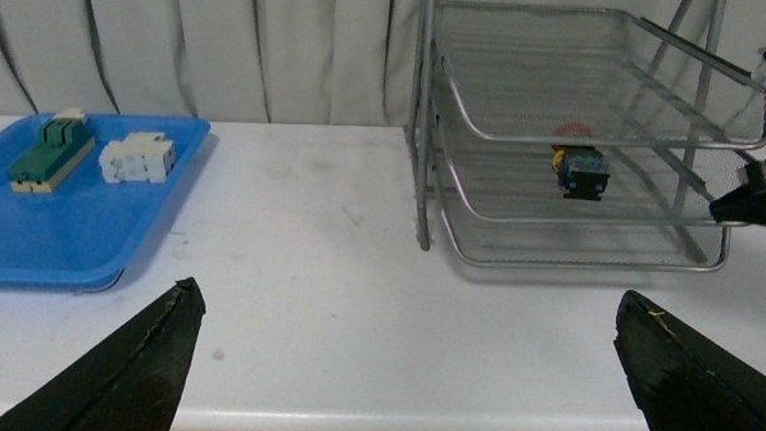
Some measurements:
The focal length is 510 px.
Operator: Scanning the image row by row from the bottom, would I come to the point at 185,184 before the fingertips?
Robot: No.
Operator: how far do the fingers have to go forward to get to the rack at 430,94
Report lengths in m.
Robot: Roughly 0.396m.
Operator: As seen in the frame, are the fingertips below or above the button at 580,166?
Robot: The fingertips appear below the button at 580,166 in the frame.
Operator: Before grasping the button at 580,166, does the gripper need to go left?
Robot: no
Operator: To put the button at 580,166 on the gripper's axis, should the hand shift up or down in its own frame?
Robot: Go down.
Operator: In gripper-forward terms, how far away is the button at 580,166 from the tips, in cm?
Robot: Roughly 35.0cm.
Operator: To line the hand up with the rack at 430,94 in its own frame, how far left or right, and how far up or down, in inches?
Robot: Move the gripper 2.6in to the right and 4.3in down.
